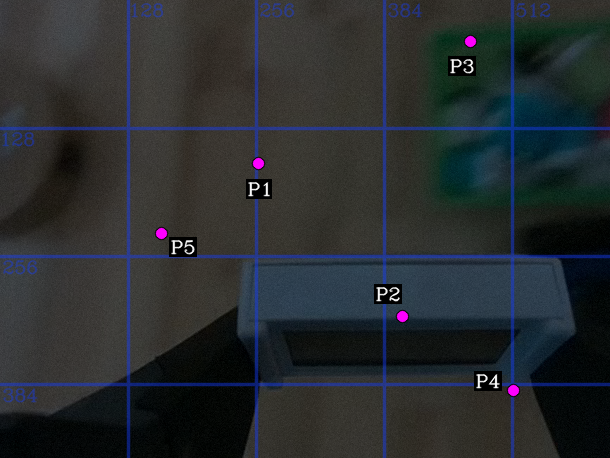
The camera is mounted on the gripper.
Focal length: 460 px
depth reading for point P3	11 in
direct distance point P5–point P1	4 in
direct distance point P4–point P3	9 in
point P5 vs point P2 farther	Point P5
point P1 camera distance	14 in
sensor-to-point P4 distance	11 in
